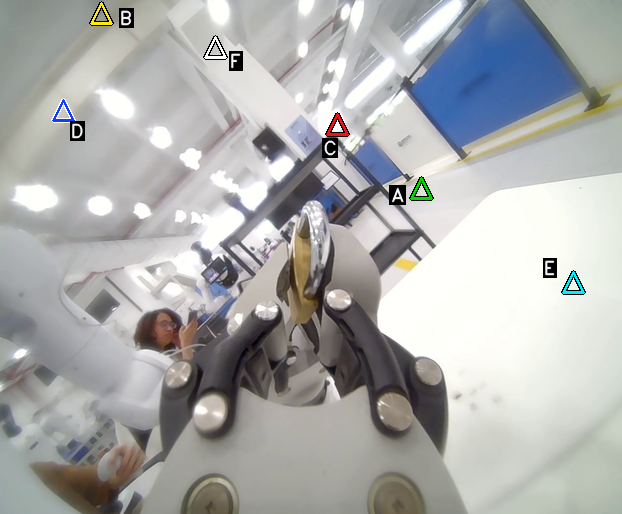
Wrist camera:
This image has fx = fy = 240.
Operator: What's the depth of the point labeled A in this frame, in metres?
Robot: 3.3 m
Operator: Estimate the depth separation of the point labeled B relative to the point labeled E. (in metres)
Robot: 1.6 m
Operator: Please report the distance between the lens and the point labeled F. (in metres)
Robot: 2.5 m
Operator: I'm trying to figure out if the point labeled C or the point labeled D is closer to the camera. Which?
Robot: the point labeled D
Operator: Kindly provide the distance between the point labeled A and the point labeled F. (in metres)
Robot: 3.1 m
